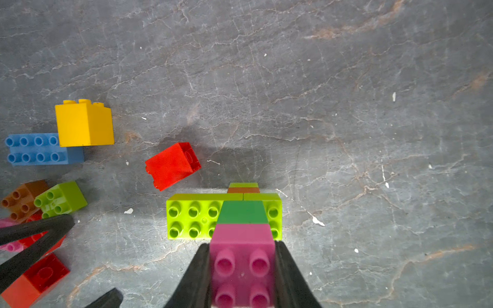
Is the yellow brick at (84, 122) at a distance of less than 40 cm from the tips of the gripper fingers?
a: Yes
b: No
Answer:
a
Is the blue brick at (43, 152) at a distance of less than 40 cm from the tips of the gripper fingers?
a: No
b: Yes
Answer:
b
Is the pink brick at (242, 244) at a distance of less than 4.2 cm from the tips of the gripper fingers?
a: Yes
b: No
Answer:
a
